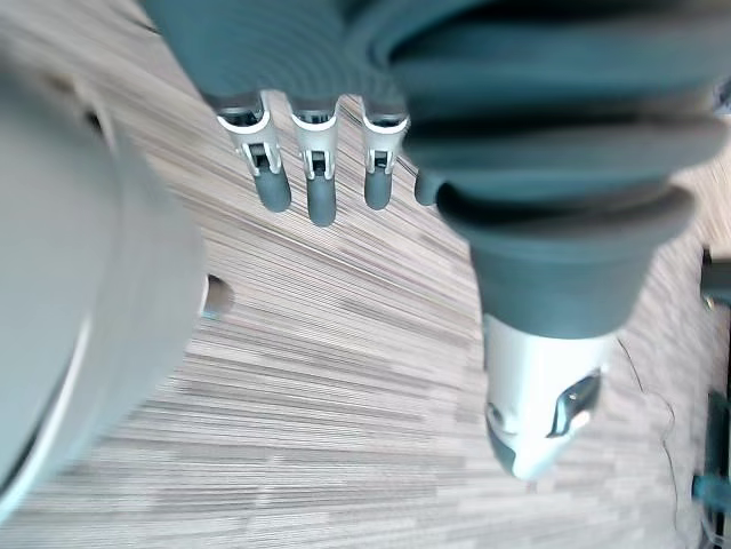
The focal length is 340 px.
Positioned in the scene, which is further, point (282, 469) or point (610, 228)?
point (282, 469)

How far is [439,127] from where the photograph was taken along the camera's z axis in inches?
2.42

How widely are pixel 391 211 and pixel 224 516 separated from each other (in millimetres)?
657

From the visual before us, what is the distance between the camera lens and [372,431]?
0.747 m

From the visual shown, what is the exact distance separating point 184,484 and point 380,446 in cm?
38.3

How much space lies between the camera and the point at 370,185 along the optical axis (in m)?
0.198

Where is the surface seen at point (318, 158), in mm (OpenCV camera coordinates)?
(-28, -64, 178)

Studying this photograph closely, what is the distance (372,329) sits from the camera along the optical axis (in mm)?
750

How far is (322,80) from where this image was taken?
0.214 feet

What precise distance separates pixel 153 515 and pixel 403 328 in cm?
54.7

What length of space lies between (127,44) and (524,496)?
1.440 metres

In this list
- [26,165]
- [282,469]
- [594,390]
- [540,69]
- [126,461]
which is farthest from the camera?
[282,469]

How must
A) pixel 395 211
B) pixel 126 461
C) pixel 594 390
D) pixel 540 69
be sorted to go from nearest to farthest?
pixel 540 69
pixel 594 390
pixel 126 461
pixel 395 211

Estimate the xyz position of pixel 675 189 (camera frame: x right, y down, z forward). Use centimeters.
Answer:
(6.8, -2.1, 7.7)

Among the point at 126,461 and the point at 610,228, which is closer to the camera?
the point at 610,228

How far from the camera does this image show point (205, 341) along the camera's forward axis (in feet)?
1.838

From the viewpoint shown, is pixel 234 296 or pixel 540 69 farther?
pixel 234 296

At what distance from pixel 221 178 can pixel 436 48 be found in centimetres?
60.0

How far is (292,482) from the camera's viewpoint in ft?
2.106

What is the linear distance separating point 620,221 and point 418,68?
0.050m

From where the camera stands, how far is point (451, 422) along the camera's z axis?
0.892 m

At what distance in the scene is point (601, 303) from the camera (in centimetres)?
11.2

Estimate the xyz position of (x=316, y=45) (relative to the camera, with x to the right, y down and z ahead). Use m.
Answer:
(-0.009, -0.038, 0.055)
